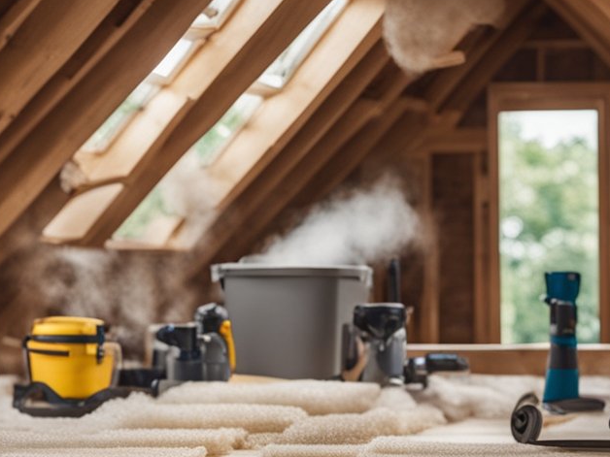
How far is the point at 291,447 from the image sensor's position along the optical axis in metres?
2.60

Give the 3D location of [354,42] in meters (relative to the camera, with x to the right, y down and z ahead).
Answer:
(0.22, -0.86, 5.26)

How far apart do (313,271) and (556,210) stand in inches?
385

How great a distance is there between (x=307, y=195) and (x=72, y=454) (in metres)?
4.59

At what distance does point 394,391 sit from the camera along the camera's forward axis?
3.85 meters

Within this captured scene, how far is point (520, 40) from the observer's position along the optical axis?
7.10 metres

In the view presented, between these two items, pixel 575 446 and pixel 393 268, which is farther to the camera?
pixel 393 268

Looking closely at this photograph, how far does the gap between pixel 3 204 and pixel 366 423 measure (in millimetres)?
1730

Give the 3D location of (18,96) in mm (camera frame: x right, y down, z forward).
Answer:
(-916, -425, 3567)

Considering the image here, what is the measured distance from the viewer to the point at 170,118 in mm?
4655

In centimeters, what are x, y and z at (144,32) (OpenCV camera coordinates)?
(-56, -69, 392)

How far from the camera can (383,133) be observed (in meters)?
6.80

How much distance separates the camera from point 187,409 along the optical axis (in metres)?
3.05

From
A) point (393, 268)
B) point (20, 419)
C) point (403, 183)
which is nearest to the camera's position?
point (20, 419)

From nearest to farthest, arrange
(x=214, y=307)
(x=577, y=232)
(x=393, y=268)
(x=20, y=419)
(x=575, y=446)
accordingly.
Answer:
(x=575, y=446) < (x=20, y=419) < (x=214, y=307) < (x=393, y=268) < (x=577, y=232)

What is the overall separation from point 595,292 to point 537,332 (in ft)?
2.52

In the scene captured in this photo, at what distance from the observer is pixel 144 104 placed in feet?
15.7

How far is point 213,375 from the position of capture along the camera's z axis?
3.91m

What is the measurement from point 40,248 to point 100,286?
0.65 metres

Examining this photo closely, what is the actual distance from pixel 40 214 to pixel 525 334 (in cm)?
914

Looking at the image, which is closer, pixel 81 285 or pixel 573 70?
pixel 81 285

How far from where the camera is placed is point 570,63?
23.6 feet

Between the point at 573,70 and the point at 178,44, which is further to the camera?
the point at 573,70
